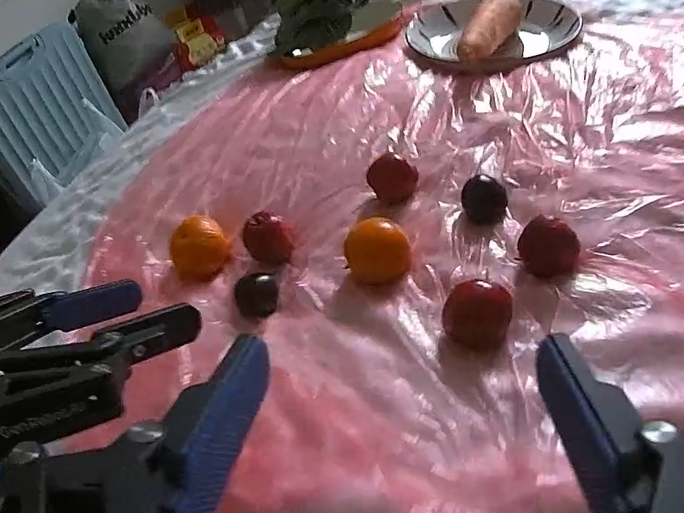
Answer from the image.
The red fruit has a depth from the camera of 20 cm.
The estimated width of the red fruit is 3 cm.
